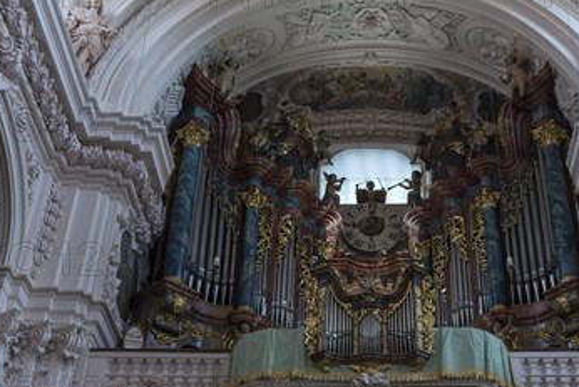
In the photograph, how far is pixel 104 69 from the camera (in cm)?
1288

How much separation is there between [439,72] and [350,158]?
7.79 feet

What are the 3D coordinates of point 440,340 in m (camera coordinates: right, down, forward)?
(1.59, 1.55, 9.88)

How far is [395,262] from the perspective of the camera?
14.8m

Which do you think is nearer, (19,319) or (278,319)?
(19,319)

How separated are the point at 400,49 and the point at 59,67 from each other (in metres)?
6.14

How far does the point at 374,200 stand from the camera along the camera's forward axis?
641 inches

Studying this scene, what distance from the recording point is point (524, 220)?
44.7 ft

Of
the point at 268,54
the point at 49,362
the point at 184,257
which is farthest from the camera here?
the point at 268,54

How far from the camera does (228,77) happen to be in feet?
51.0

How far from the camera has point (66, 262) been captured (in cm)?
1111

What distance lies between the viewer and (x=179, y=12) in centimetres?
1360

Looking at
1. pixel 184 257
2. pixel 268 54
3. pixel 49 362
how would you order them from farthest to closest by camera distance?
pixel 268 54, pixel 184 257, pixel 49 362

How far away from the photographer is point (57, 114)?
11.6 metres

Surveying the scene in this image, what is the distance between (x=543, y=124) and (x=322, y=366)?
6.00 m

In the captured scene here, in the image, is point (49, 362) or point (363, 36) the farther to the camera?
point (363, 36)

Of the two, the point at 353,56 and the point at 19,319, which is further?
the point at 353,56

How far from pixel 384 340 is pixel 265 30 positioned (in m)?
6.76

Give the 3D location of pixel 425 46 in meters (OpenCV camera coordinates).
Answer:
(2.23, -2.41, 15.33)

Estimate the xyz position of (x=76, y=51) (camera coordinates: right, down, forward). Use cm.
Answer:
(-277, -186, 1261)

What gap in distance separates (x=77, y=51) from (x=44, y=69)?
4.92 ft

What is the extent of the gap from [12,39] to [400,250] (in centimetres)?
737

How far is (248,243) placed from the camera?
14075mm
